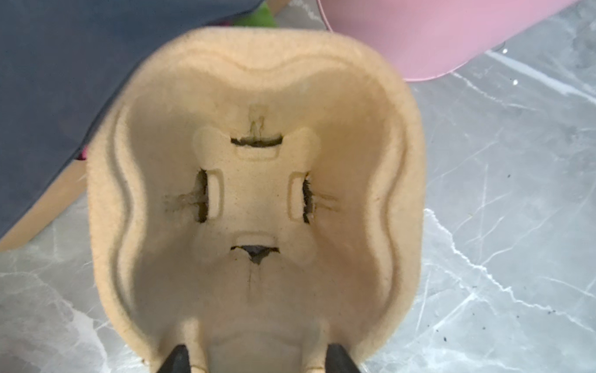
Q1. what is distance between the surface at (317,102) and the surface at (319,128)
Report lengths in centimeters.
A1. Straight line: 1.5 cm.

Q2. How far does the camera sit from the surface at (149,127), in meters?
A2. 0.092 m from the camera.

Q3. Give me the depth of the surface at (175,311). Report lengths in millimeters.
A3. The depth is 99 mm.

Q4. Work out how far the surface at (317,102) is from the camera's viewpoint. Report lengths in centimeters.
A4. Roughly 10.5 cm.

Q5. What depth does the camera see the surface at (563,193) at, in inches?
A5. It's 7.4 in away.

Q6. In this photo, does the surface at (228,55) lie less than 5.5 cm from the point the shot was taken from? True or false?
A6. False.

